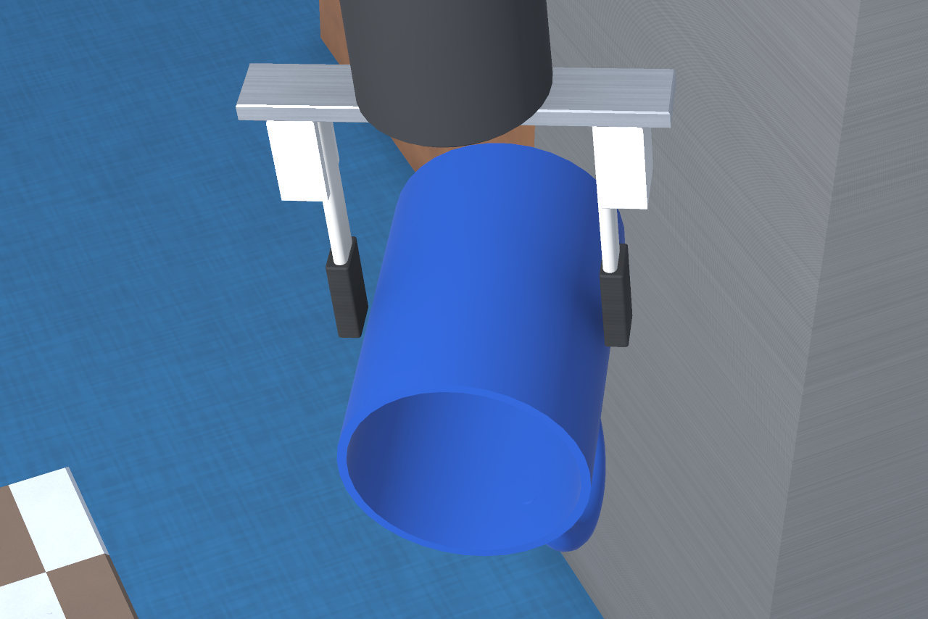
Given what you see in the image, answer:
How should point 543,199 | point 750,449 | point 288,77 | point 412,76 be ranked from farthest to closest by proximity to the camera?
point 750,449
point 543,199
point 288,77
point 412,76

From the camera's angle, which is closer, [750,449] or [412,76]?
[412,76]

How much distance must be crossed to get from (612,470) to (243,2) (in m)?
0.969

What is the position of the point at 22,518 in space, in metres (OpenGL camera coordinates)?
(-0.183, -0.086, -0.961)

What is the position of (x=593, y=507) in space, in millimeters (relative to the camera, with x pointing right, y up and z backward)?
(43, -66, -774)

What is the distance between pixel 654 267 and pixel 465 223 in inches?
35.16

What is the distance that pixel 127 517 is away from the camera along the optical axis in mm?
1998

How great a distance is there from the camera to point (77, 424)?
2.081m

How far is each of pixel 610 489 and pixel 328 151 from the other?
3.766 ft

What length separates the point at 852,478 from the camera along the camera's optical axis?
153.8 cm

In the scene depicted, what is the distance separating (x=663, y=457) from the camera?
1.698m

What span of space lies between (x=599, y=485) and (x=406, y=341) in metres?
0.112

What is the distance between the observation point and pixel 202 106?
2.430 metres

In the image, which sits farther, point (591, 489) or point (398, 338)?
point (591, 489)

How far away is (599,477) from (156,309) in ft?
4.766

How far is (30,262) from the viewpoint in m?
2.245

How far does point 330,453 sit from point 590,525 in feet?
4.270

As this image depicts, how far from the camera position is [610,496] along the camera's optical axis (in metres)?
1.820

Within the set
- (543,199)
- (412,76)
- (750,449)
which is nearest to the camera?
(412,76)

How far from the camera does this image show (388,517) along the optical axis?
2.403ft

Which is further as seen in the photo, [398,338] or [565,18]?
[565,18]

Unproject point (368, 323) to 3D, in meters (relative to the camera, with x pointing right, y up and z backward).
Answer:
(-0.030, -0.004, -0.738)

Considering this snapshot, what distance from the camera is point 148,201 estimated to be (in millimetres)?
2315
